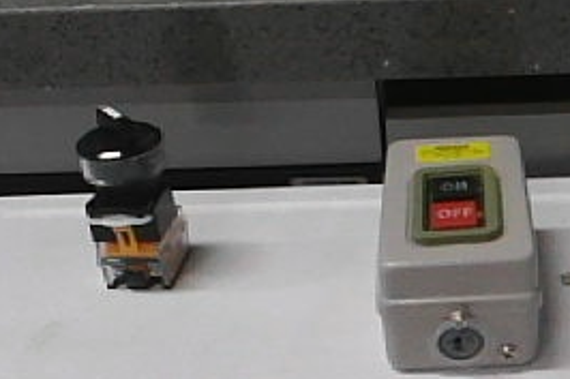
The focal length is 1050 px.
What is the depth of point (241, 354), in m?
0.411
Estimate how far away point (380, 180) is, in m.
0.530
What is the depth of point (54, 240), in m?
0.494
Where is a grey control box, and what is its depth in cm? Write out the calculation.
Position in the image: (457, 292)
Edges: (380, 253), (536, 253)
Size in the image = 536 - 380 = 156 px
True size ~ 5.5 cm
Depth = focal length * true size / size in the image = 1050 * 5.5 / 156 = 37.0 cm
